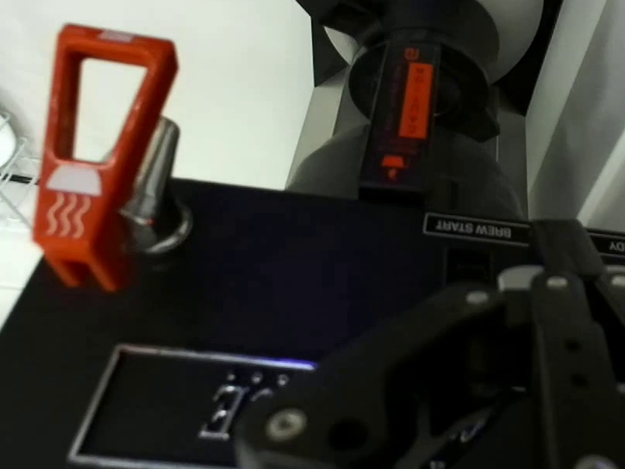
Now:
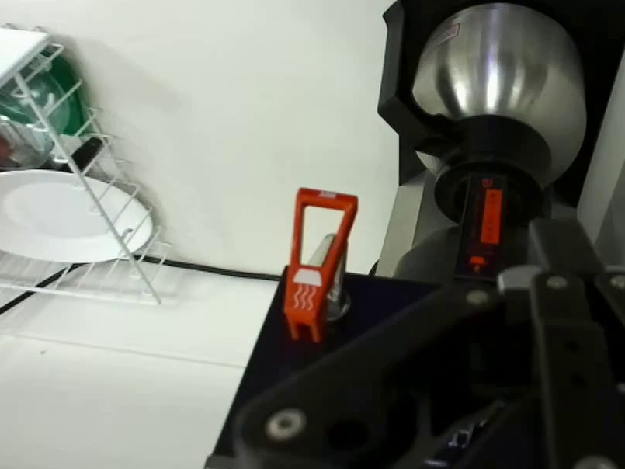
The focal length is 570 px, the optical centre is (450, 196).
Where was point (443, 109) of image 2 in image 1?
out of view
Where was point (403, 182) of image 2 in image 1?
[319, 82]
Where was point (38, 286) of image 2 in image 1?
out of view
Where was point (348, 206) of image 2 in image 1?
[156, 57]
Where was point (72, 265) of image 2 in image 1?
out of view
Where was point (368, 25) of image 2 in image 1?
out of view
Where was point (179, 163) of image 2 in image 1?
[35, 56]
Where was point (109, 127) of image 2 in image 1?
out of view
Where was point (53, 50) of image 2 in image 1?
out of view
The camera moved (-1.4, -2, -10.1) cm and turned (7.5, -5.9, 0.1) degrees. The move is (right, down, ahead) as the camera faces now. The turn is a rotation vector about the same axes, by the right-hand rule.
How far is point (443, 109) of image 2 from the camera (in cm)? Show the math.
Same point in image 1: out of view, so can't triangulate
Depth by eye: about 48.9 cm
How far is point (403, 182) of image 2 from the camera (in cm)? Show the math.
Same point in image 1: (319, 82)
Lens distortion: small
Corrected for the turn = (319, 82) rotated by (-7.5, 5.9, -0.1) degrees = (381, 160)
Parallax in x = 381 - 403 = -22 px
Pixels from centre = 381 - 450 = -69 px
Depth = (focal length * move right - pixels from centre * move ahead) / parallax = (570 * (-1.4) - (-69) * (-10.1)) / (-22) = (-798 - 696.9) / (-22) = -1494.9 / (-22) = 68.0 cm
